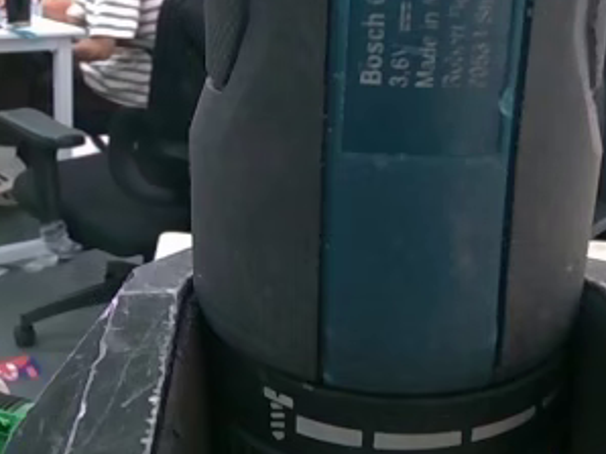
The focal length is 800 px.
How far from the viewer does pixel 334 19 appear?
0.199ft

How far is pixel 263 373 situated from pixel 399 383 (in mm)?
12

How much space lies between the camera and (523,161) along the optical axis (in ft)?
0.209

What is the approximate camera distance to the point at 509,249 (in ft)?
0.217

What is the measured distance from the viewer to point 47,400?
67 mm

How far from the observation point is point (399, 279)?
0.217 feet

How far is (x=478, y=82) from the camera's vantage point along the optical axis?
0.200ft

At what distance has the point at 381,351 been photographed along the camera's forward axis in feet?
0.225

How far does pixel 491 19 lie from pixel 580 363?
1.46 inches

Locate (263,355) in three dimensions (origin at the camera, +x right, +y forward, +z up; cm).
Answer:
(-0.3, 7.3, -1.1)

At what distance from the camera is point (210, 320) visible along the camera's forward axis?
3.02 inches

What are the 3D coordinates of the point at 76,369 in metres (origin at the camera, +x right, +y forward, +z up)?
(-0.019, 0.069, -0.012)

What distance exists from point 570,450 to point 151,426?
45mm

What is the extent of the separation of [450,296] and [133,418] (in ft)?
0.089

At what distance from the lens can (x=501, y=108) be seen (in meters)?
0.062

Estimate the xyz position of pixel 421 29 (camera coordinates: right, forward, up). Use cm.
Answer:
(0.9, 6.0, 1.5)
